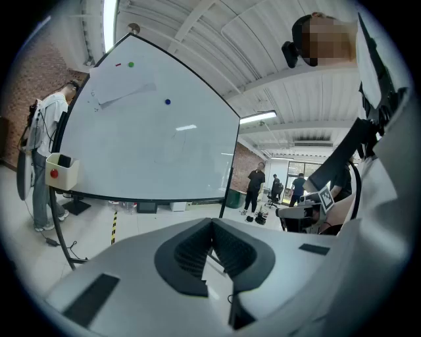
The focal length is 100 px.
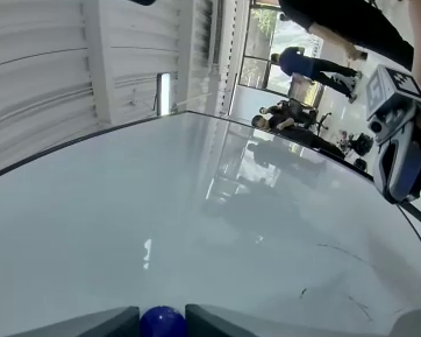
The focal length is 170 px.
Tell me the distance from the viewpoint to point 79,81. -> 1.34 m
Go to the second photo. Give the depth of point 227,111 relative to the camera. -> 6.53 m
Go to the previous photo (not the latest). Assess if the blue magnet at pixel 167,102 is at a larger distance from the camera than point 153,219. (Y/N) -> N
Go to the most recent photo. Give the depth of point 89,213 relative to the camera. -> 0.15 m
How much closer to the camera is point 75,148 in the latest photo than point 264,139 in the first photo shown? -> 3.85 m
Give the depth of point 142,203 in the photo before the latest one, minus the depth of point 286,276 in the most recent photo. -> 1.47 m
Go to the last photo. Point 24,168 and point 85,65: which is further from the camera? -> point 85,65
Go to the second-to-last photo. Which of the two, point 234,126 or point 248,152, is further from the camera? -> point 248,152
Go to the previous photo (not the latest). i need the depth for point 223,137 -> 0.90 m
